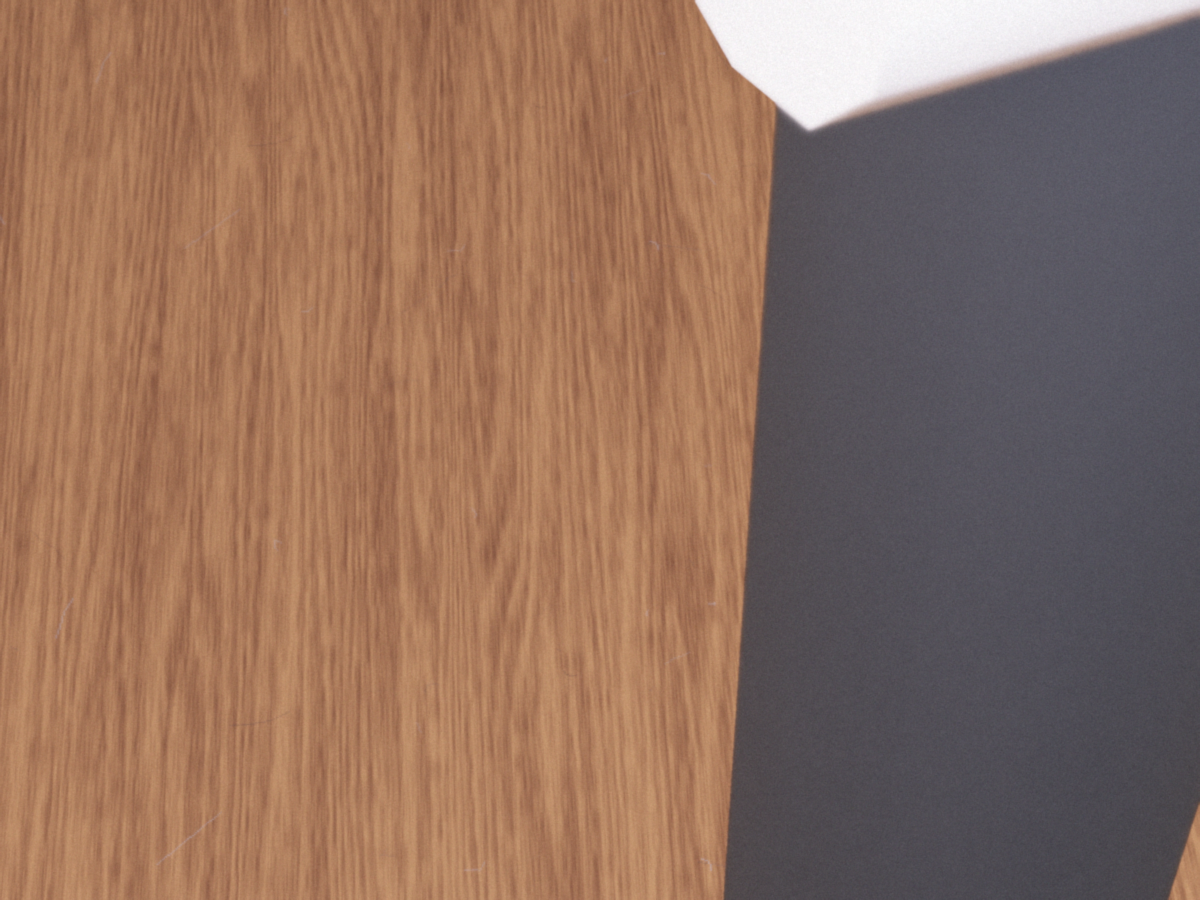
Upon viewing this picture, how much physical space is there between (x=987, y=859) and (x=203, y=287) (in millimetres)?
707

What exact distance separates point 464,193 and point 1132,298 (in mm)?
804

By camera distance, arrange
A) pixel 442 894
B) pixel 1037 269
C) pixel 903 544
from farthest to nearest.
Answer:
pixel 442 894 > pixel 903 544 > pixel 1037 269

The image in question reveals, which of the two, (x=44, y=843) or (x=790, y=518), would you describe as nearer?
(x=790, y=518)

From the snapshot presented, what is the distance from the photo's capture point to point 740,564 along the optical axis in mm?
991

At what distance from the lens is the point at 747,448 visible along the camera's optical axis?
3.350ft

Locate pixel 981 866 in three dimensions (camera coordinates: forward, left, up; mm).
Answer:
(401, -49, -53)

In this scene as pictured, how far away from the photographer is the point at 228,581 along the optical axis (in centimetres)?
99.3

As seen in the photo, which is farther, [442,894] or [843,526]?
[442,894]

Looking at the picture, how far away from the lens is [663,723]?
954 mm

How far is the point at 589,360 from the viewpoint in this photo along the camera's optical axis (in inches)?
41.22

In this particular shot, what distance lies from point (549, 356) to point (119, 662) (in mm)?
181

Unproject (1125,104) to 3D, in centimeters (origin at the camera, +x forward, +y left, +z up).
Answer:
(28.1, -4.7, 3.1)

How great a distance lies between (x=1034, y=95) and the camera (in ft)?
0.928

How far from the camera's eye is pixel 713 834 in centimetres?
92.8

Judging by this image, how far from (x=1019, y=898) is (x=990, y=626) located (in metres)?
0.067

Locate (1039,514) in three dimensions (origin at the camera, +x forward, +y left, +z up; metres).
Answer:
(0.335, -0.047, -0.007)

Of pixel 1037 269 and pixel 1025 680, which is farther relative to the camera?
pixel 1025 680

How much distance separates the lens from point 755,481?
38.6 cm

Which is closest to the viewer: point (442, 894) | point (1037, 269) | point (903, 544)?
point (1037, 269)

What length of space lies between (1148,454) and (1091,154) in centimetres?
5.0

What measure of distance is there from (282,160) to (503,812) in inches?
11.30

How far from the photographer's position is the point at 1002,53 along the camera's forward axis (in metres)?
0.249
